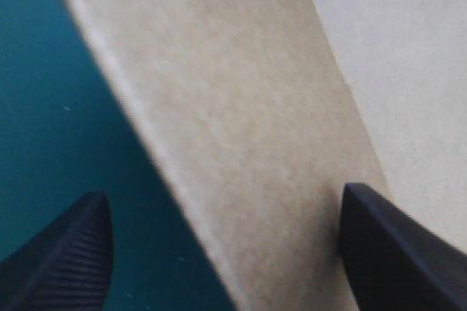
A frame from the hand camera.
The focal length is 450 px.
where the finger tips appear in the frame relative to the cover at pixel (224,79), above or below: below
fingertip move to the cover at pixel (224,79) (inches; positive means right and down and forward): (0.0, -1.7, -0.4)
